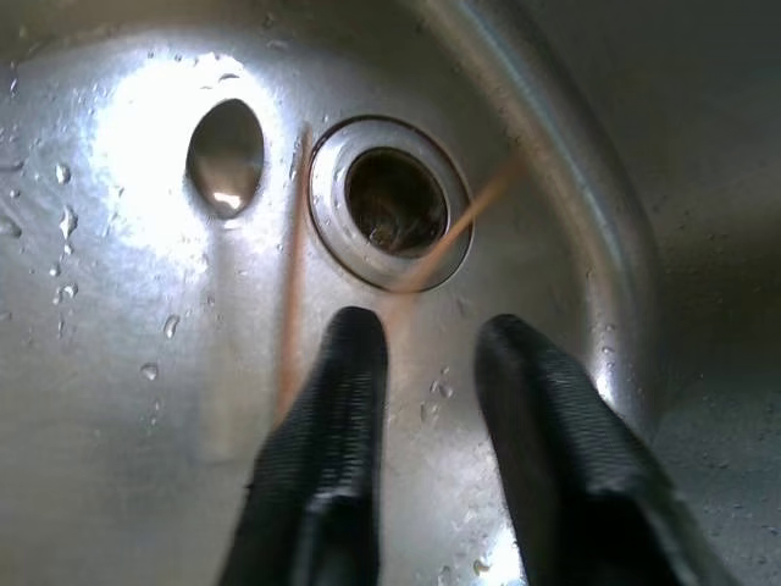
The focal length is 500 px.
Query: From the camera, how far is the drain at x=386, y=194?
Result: 26.7 cm
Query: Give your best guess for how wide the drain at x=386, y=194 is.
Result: 7.9 cm
